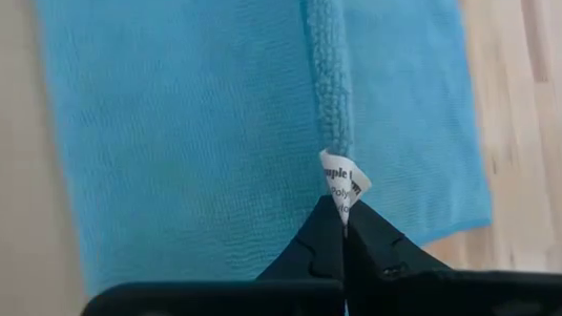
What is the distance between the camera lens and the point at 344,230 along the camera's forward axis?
8.3 cm

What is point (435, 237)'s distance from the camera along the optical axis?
8.51 inches

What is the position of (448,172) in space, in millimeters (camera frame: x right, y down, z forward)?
(116, 10, 229)

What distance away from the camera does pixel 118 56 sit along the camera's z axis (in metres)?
0.14

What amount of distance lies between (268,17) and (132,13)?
0.06 m

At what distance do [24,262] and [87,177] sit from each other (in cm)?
3.3

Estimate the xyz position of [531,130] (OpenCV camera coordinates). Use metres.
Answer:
(0.224, -0.024, 0.289)

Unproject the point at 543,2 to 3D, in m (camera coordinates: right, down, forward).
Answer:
(0.272, -0.161, 0.329)

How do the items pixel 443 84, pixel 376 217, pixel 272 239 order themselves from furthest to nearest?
pixel 443 84 > pixel 272 239 > pixel 376 217

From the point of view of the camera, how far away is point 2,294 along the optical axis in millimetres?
117

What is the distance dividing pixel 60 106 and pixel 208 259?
0.08 meters

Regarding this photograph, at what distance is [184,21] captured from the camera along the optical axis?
0.15 meters

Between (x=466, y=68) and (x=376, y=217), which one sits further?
(x=466, y=68)

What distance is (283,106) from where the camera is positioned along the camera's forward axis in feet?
0.55

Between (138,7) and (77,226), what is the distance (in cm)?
8.9

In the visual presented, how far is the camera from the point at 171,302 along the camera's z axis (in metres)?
0.04

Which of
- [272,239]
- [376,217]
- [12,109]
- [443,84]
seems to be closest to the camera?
[376,217]

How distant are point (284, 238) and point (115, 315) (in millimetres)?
129

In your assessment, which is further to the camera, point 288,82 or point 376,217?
point 288,82

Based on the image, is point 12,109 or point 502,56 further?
point 502,56

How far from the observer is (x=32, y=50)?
0.413 ft

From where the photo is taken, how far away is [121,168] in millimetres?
134

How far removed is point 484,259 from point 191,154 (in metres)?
0.22
